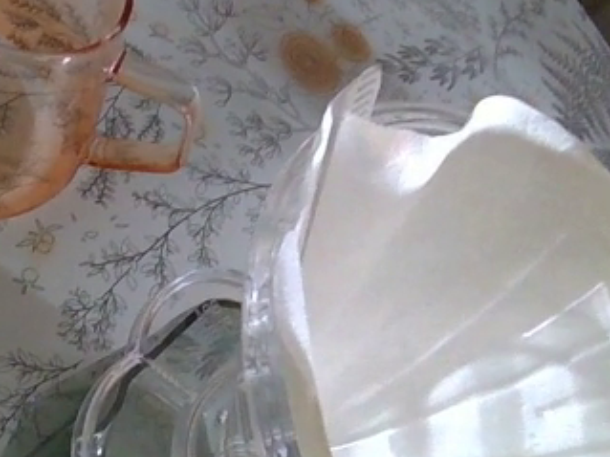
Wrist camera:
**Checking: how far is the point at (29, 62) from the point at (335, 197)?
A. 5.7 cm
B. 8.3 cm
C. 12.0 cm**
C

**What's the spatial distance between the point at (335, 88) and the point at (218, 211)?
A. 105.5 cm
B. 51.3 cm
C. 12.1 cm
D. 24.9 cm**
C

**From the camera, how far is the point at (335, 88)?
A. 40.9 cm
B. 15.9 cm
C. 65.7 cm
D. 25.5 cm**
A

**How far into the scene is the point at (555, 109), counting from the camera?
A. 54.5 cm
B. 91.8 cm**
A

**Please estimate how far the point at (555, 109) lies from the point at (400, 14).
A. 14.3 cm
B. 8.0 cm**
A

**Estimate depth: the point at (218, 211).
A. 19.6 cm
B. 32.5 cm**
B

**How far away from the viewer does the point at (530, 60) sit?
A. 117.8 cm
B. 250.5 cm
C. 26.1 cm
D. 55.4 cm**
D

